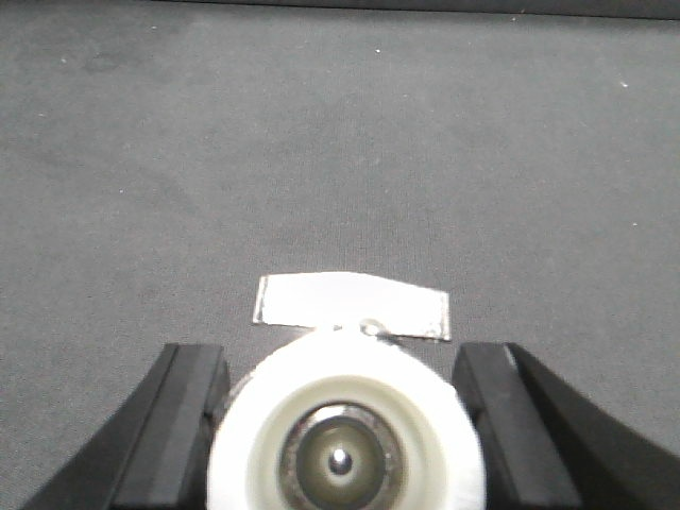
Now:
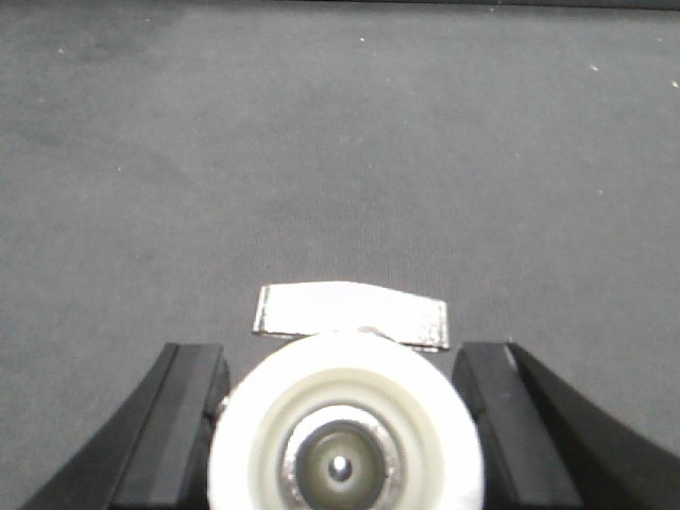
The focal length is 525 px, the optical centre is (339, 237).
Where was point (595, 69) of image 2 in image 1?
[625, 86]
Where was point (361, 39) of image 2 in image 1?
[377, 51]
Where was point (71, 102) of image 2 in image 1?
[73, 116]
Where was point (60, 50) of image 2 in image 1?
[62, 60]
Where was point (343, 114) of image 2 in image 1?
[358, 132]
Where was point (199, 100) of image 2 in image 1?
[206, 115]
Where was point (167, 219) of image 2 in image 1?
[170, 248]
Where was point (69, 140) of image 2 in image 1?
[70, 158]
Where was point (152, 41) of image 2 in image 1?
[159, 51]
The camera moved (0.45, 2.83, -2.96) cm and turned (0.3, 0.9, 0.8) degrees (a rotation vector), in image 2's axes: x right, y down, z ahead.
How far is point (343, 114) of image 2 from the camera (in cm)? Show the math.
Same point in image 1: (358, 132)
Lens distortion: small
With the camera's turn undone = (358, 132) rotated by (-0.3, -0.9, -0.8) degrees = (348, 135)
Disparity in y = 135 − 114 = 21 px
Pixels from centre = 135 − 237 = -102 px
Depth = (focal length × move down − pixels from centre × move ahead) ÷ disparity = (525 × 2.83 − (-102) × (-2.96)) ÷ 21 = (1485.75 − 301.92) ÷ 21 = 1183.83 ÷ 21 = 56.4 cm
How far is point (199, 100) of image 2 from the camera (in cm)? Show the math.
Same point in image 1: (206, 115)
Lens distortion: small
With the camera's turn undone = (206, 115) rotated by (-0.3, -0.9, -0.8) degrees = (196, 119)
Disparity in y = 119 − 100 = 19 px
Pixels from centre = 119 − 237 = -118 px
Depth = (focal length × move down − pixels from centre × move ahead) ÷ disparity = (525 × 2.83 − (-118) × (-2.96)) ÷ 19 = (1485.75 − 349.28) ÷ 19 = 1136.47 ÷ 19 = 59.8 cm
